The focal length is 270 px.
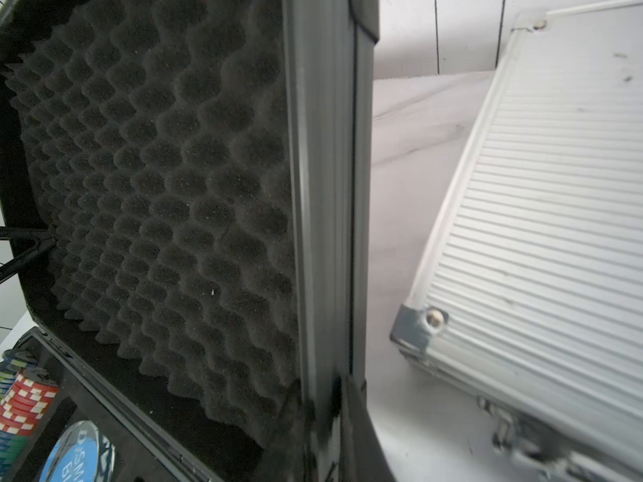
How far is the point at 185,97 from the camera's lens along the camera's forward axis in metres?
0.104

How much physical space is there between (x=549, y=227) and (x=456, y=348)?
6.1 centimetres

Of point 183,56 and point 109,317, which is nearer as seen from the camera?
point 183,56

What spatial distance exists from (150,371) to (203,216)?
0.101m

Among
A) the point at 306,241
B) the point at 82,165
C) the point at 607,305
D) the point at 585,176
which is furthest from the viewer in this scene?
the point at 82,165

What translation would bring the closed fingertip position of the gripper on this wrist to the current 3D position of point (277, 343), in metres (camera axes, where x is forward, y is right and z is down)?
(0.022, -0.020, -0.009)

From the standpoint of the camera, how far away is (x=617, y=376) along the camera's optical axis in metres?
0.083

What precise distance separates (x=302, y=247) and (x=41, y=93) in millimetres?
200

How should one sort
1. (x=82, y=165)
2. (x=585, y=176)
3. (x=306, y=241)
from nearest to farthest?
(x=306, y=241) < (x=585, y=176) < (x=82, y=165)

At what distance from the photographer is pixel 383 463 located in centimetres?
6.0

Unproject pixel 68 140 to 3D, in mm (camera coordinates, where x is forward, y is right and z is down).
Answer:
(158, -149, -55)

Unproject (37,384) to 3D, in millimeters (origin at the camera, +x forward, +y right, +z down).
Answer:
(212, -224, 106)

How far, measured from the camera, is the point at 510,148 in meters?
0.134

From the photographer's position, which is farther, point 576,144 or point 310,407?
point 576,144

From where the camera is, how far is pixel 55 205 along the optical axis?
0.601 feet

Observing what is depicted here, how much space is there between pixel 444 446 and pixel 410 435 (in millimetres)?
17

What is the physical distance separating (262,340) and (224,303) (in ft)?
0.076

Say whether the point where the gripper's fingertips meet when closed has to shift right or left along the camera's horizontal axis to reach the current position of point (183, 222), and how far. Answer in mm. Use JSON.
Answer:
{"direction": "left", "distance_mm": 63}

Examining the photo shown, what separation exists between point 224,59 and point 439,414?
0.589ft

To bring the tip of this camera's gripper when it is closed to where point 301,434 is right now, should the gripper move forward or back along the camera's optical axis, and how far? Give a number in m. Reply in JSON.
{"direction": "back", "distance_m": 0.027}

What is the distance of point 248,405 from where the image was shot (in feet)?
0.424

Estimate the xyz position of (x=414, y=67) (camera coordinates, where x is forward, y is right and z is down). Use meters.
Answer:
(0.286, 0.099, -0.172)

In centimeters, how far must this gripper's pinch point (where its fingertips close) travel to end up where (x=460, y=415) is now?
9.0

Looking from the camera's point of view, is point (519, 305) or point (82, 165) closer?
point (519, 305)

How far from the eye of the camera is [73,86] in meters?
0.142

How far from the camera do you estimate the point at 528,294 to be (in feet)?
0.333

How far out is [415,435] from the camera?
14.3 centimetres
